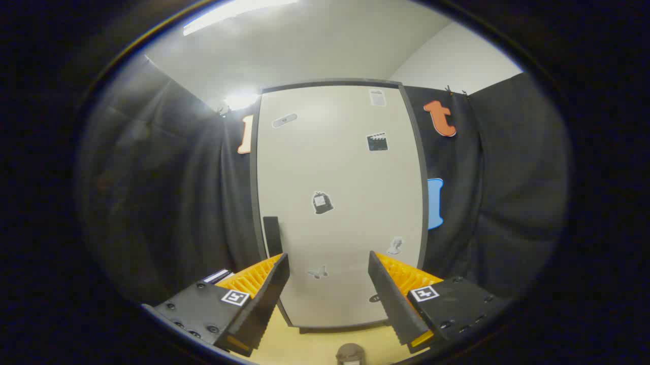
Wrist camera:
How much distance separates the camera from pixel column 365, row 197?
285 millimetres
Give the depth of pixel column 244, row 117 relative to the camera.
862 millimetres
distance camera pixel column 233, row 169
836 millimetres
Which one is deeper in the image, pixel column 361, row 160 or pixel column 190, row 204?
Pixel column 190, row 204
